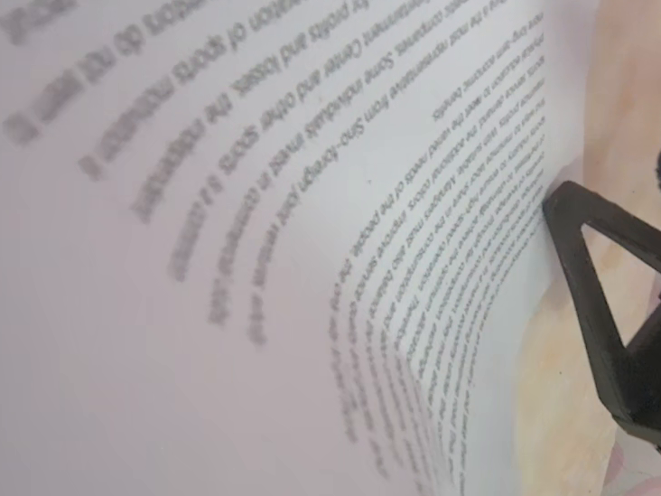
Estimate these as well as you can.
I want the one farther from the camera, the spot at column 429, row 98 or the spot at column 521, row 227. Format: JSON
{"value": "spot at column 521, row 227"}
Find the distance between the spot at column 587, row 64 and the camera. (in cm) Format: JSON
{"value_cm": 20.5}
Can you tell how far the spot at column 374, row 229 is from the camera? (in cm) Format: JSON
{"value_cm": 13.3}
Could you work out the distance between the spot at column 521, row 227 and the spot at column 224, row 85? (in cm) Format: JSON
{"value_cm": 13.5}
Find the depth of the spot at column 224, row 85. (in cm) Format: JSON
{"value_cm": 9.1}
